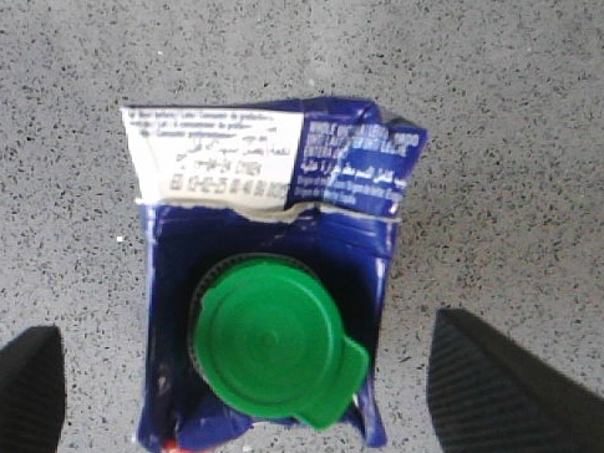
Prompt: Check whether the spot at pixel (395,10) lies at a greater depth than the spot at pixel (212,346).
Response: Yes

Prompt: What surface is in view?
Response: It is a grey surface with dark speckles.

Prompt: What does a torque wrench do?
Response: It tightens a bolt or nut to a chosen torque.

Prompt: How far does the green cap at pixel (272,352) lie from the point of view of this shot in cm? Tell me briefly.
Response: Roughly 13.1 centimeters.

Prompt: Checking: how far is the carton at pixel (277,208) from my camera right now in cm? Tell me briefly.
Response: Roughly 13.8 centimeters from the viewpoint.

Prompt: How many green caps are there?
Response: Just one

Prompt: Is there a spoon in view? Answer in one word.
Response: No

